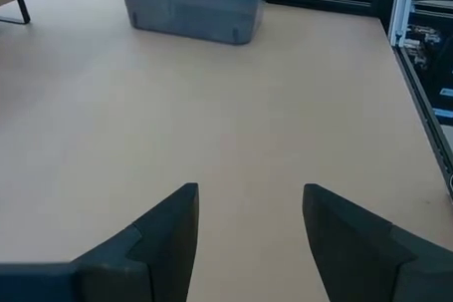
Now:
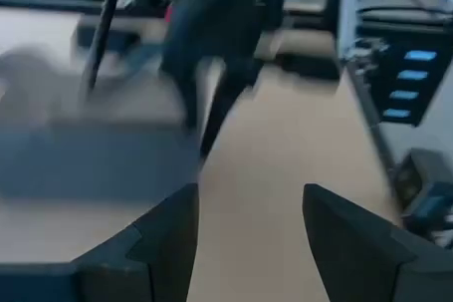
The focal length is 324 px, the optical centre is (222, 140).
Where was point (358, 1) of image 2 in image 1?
out of view
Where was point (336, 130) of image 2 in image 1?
[385, 120]
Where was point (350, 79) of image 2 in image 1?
[404, 67]
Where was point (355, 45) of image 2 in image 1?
[406, 34]
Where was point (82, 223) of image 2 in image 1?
[109, 192]
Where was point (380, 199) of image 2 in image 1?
[436, 200]
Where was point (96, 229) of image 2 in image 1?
[123, 200]
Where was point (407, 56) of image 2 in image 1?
out of view
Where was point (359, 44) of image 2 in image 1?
[409, 34]
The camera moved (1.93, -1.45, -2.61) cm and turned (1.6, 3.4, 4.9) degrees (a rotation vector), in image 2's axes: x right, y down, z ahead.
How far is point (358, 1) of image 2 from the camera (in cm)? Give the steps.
Match in image 1: out of view, so can't triangulate
Estimated depth ≈ 59.1 cm
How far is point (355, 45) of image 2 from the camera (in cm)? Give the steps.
Match in image 1: (406, 34)
Lens distortion: small
Without the rotation = (406, 34) rotated by (-1.6, -3.4, -4.9) degrees = (371, 33)
Parallax in x = 371 − 355 = 16 px
Pixels from centre = 371 − 222 = 149 px
Depth = (focal length × move right − pixels from centre × move ahead) / parallax = (324 × 1.93 − 149 × (-2.61)) / 16 = (625.32 − (-388.89)) / 16 = 1014.21 / 16 = 63.4 cm
